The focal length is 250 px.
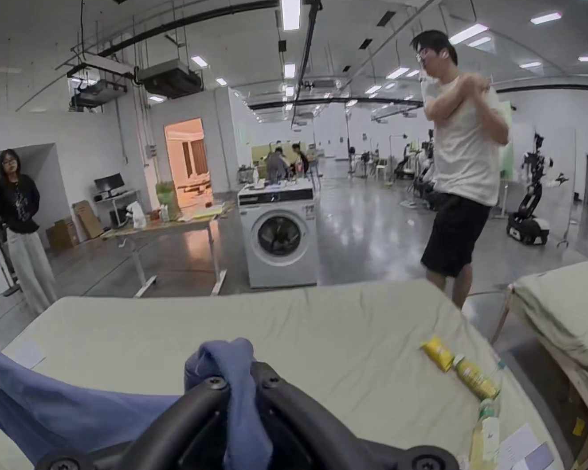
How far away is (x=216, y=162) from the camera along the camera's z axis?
21.029 feet

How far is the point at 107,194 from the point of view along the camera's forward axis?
4.80 m

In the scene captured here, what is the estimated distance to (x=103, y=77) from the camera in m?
4.13

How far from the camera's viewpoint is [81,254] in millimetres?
3418

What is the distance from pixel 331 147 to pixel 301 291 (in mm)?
7575

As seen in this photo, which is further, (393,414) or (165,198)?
(165,198)

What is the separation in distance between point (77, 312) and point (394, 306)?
4.758 ft

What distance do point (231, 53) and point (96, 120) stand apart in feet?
16.42

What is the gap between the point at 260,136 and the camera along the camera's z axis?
26.295 feet

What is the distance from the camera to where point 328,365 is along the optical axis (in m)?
0.66

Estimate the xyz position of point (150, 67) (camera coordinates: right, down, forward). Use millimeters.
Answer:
(-2947, -3866, 4199)

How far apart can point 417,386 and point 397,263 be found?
2155mm

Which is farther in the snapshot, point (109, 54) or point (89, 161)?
point (89, 161)

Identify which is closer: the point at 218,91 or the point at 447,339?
the point at 447,339

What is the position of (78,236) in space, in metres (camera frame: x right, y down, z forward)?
(-4.588, -0.065, 4.069)

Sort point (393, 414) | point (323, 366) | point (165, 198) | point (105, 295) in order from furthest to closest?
point (105, 295) > point (165, 198) > point (323, 366) > point (393, 414)

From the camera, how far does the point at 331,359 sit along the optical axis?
26.70 inches

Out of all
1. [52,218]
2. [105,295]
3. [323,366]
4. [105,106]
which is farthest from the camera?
[105,106]

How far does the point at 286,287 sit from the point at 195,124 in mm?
6177

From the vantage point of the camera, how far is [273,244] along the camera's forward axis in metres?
2.13

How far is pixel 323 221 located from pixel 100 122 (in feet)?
19.60

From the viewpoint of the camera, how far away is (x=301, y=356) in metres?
0.69

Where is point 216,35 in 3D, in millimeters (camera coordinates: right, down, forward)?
(-2018, -6185, 5937)
